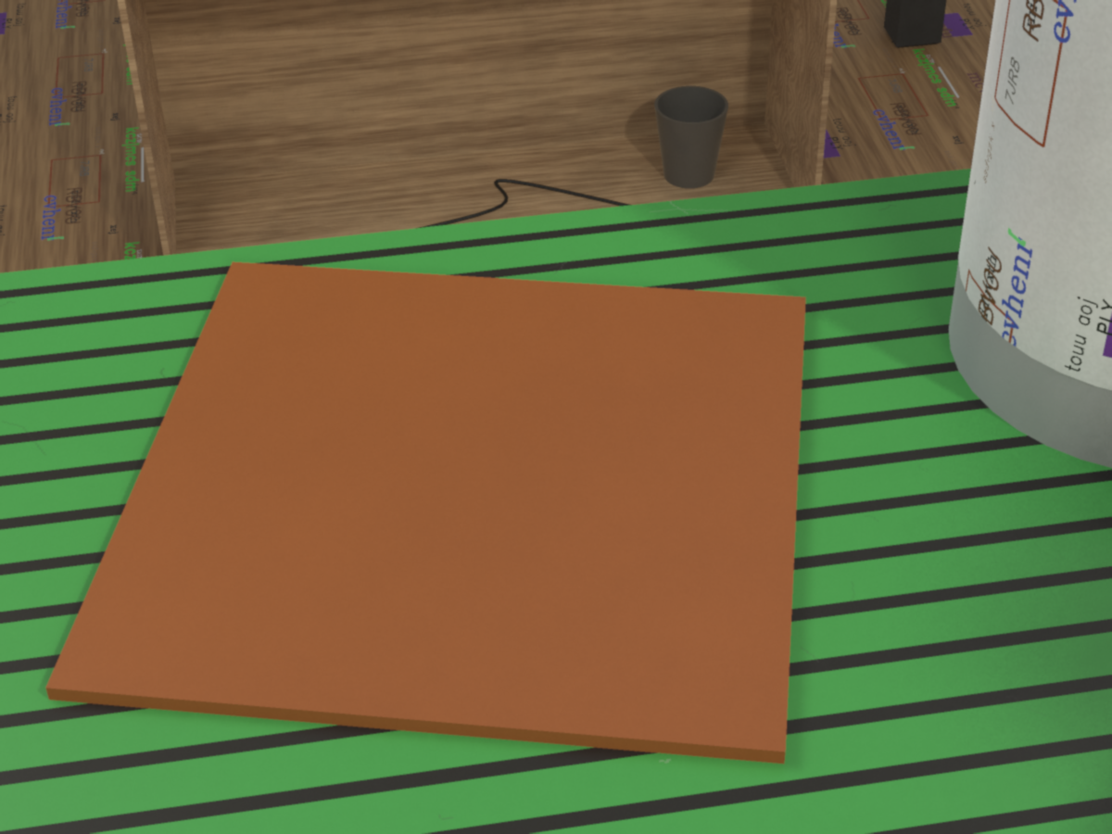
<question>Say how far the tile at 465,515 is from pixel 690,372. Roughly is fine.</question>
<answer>It's about 5 cm.</answer>
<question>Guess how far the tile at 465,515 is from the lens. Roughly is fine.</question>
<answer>The camera is 29 cm from the tile at 465,515.</answer>
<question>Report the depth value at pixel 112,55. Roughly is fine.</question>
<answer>About 213 cm.</answer>
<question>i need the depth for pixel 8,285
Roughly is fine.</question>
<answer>Pixel 8,285 sits about 34 cm away.</answer>
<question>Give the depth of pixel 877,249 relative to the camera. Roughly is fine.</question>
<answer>Roughly 35 cm.</answer>
